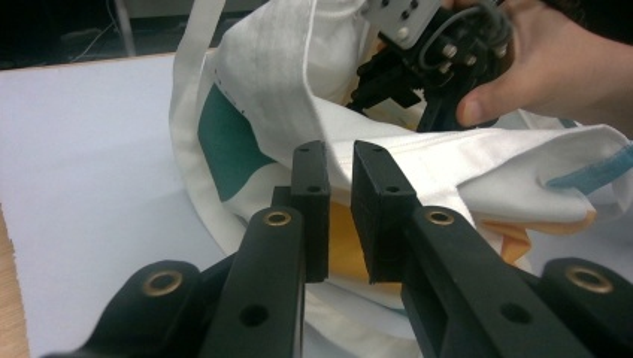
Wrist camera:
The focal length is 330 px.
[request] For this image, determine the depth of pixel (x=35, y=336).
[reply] 172 millimetres.
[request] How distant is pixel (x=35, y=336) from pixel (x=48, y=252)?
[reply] 54 millimetres.
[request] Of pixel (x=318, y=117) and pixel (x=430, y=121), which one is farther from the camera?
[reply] Pixel (x=430, y=121).
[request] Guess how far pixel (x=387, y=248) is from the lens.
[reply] 86 millimetres.
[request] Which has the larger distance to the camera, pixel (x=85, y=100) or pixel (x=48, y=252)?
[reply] Pixel (x=85, y=100).
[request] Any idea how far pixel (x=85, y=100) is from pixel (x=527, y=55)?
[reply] 388 millimetres.
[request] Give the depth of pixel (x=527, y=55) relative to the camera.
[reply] 206 millimetres.
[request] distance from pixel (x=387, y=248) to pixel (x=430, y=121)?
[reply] 162 millimetres.
